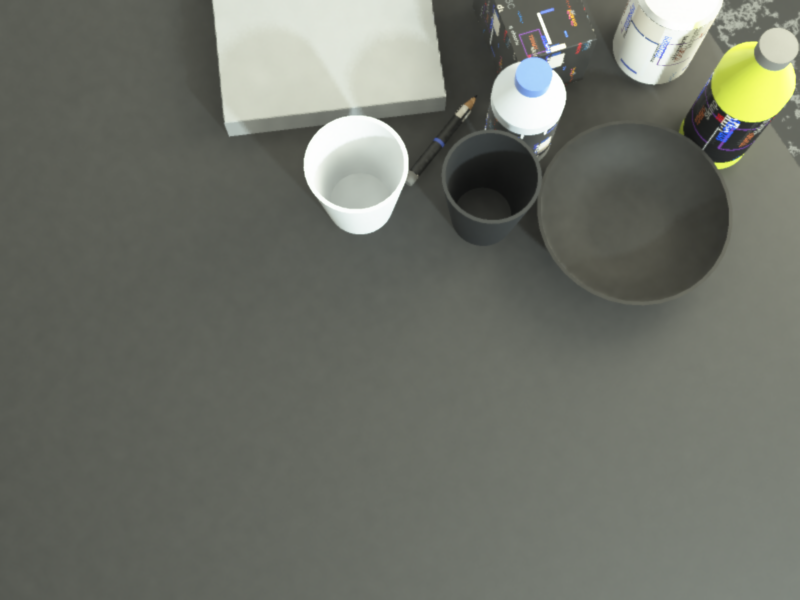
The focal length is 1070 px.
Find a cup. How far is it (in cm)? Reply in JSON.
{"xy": [489, 185], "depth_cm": 96.1}
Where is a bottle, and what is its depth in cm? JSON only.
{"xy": [742, 96], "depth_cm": 85.1}
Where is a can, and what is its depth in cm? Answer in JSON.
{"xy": [661, 37], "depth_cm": 91.0}
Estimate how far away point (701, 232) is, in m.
0.943
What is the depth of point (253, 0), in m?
0.983
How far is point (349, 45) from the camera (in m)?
0.972
